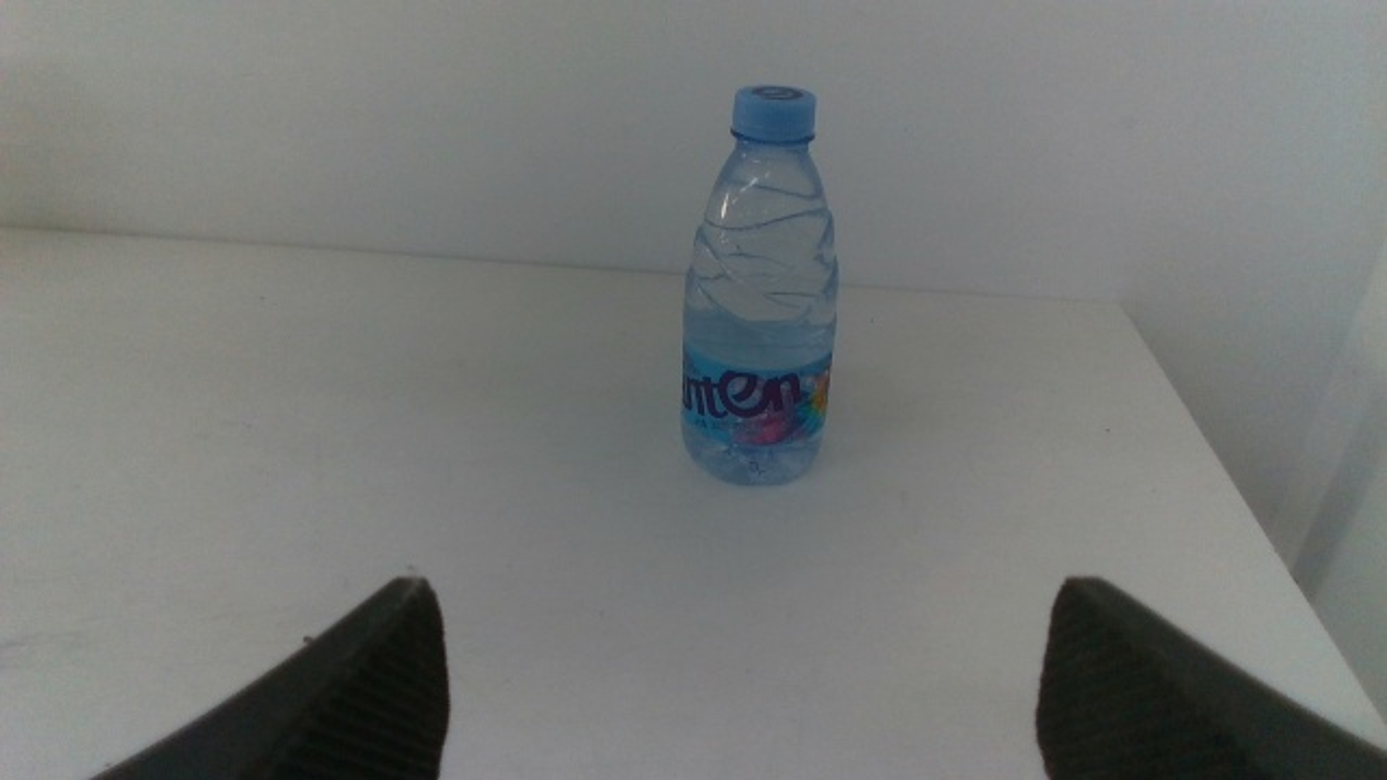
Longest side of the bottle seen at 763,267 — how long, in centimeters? About 16.7 centimeters.
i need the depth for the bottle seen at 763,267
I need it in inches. It's roughly 15.3 inches from the lens.
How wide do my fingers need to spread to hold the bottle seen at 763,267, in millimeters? Best guess: 62 millimeters.
